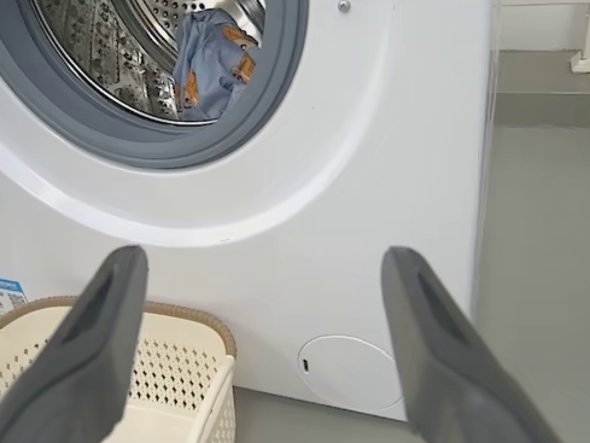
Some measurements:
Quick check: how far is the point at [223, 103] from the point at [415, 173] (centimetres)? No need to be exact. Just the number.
23
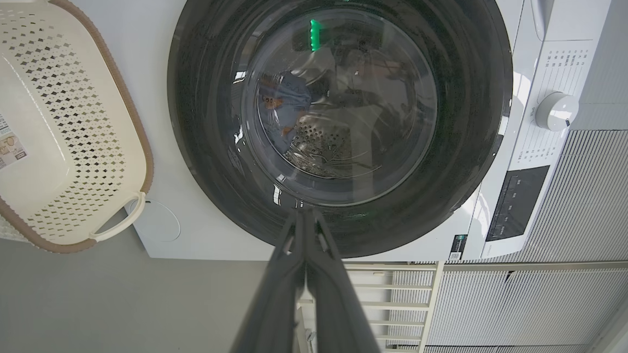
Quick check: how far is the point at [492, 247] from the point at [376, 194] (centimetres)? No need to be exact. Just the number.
24
